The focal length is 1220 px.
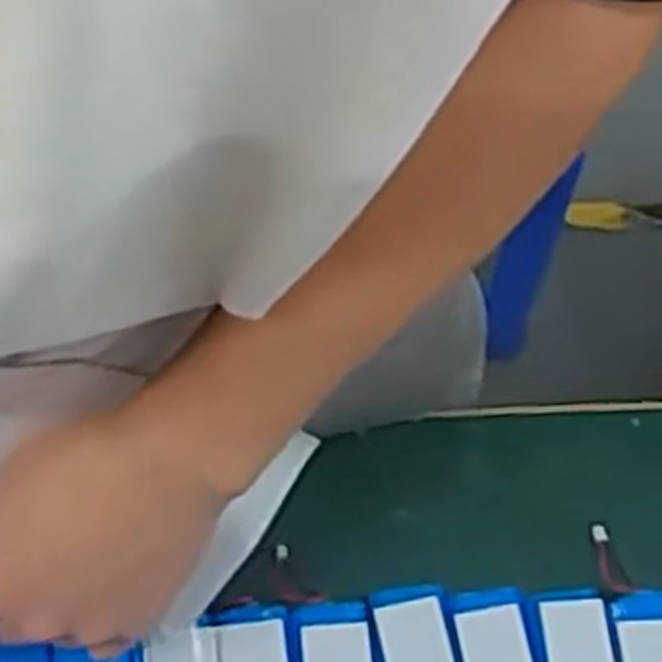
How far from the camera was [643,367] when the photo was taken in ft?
4.540

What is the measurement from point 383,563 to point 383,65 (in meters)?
0.339

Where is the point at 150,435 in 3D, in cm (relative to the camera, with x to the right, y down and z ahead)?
(-6.5, 3.7, 44.3)

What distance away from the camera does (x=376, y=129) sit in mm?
321

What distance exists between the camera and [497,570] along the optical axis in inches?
23.19

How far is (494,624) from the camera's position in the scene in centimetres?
57.8

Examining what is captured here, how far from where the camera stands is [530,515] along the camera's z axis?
608 millimetres

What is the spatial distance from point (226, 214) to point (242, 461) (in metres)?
0.111

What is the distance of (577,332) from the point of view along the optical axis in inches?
55.68

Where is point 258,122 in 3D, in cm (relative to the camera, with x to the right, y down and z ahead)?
(-1.9, -5.5, 31.5)

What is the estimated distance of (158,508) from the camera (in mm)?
441

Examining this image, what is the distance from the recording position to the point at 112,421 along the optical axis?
453 mm

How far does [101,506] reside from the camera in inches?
17.72

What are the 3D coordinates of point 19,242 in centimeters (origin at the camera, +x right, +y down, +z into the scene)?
(-7.7, -2.2, 29.8)
